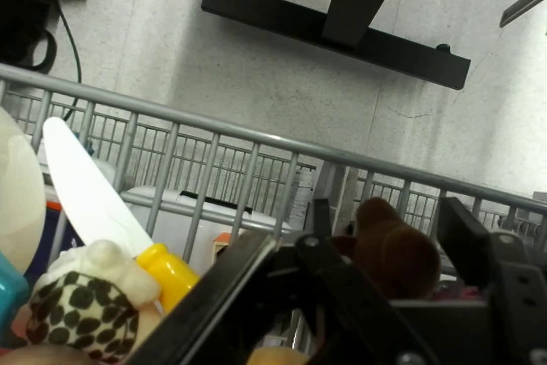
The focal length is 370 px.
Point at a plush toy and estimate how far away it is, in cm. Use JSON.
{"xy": [392, 252], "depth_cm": 15.2}
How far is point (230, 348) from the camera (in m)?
0.084
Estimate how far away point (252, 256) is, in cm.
11.3
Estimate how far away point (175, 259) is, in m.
0.177
